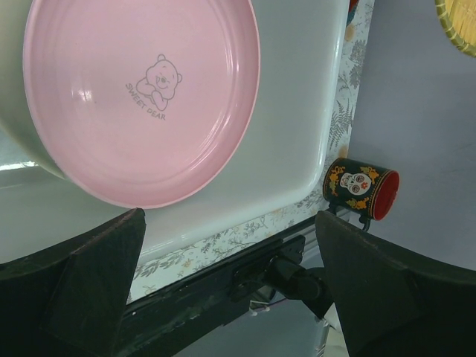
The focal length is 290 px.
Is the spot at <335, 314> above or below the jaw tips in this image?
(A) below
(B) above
(A) below
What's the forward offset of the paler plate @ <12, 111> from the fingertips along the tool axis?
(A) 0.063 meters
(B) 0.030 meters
(A) 0.063 meters
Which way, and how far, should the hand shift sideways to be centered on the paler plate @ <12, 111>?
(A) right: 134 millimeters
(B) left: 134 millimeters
(B) left: 134 millimeters
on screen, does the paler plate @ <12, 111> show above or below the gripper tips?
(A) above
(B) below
(A) above
